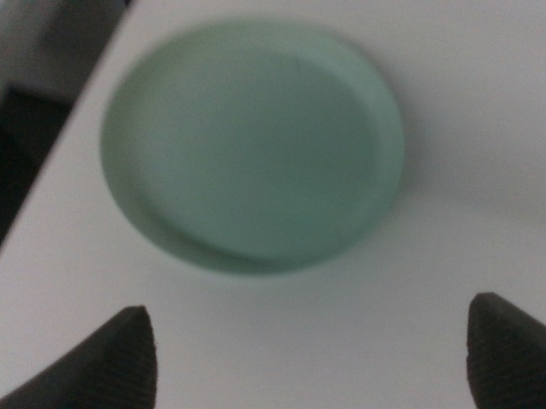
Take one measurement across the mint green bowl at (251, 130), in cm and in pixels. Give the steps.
Real span: about 19.1 cm
Edges: (101, 145), (403, 145)
Span in pixels = 403 - 101 = 302 px
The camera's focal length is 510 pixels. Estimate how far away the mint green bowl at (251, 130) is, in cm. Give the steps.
Depth = focal length * real span / span in pixels = 510 * 19.1 / 302 = 32.3 cm
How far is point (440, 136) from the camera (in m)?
0.358
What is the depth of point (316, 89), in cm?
36.1
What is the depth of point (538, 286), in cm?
32.0
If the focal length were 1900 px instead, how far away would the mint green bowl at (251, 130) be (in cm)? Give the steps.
Depth = focal length * real span / span in pixels = 1900 * 19.1 / 302 = 120.2 cm
